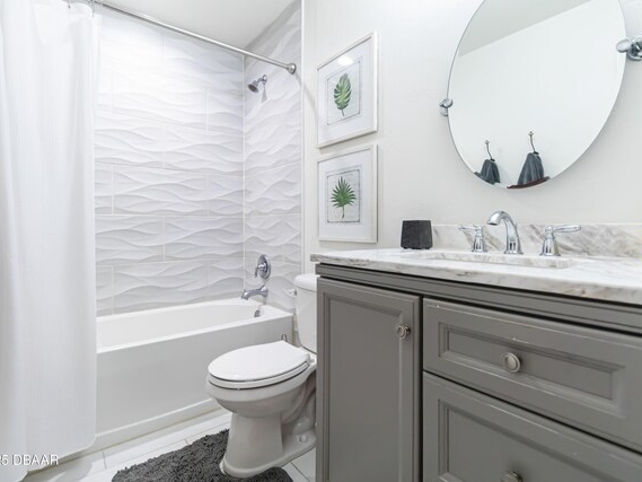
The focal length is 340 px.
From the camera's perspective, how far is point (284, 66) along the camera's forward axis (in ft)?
6.90

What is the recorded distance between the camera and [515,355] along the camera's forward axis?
61 centimetres

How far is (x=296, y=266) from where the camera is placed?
2.17 meters

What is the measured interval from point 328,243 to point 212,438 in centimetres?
112

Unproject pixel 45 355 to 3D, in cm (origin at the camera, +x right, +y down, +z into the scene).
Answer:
(-109, 45, 136)

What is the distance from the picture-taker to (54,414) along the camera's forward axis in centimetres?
138

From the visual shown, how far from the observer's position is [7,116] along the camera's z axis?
4.14 ft

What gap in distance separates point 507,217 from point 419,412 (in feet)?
2.10

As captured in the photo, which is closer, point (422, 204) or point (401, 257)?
point (401, 257)

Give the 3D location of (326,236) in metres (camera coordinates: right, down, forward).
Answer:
(0.03, -0.02, 1.88)

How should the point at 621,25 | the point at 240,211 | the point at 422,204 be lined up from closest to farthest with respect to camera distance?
1. the point at 621,25
2. the point at 422,204
3. the point at 240,211

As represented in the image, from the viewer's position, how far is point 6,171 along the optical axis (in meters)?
1.25

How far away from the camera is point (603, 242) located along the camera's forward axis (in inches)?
36.0

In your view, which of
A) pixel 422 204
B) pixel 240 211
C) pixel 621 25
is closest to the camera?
pixel 621 25

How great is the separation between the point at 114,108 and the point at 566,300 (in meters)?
2.56

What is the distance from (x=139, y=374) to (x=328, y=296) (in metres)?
1.21

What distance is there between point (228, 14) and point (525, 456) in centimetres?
269

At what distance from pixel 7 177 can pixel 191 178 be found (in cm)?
128

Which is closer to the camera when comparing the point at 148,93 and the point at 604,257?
the point at 604,257

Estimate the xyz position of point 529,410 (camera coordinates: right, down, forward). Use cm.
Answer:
(37, 30, 59)

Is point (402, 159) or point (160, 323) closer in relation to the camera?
point (402, 159)

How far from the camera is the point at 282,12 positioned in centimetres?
224

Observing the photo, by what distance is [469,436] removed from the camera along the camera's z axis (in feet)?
2.23
